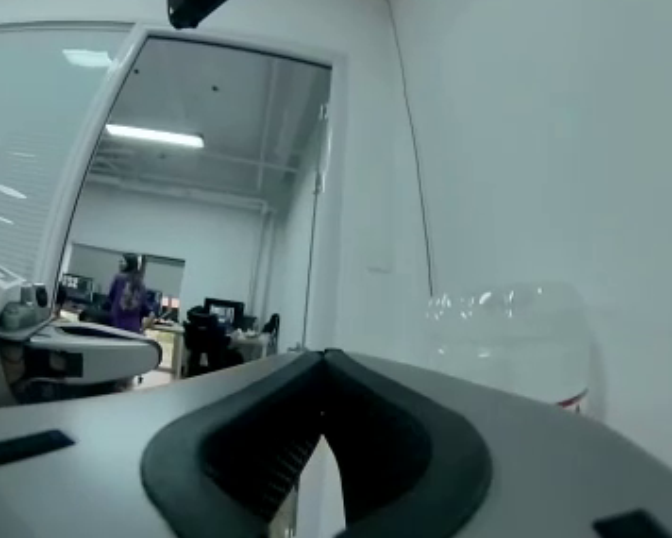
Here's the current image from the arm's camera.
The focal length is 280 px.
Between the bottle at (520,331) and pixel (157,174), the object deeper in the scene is pixel (157,174).
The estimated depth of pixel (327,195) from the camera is 39.2 in.
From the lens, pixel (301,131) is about 125.0 in away.
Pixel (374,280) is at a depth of 39.7 in.
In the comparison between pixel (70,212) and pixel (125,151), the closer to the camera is pixel (70,212).
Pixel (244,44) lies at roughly 38.5 in from the camera.
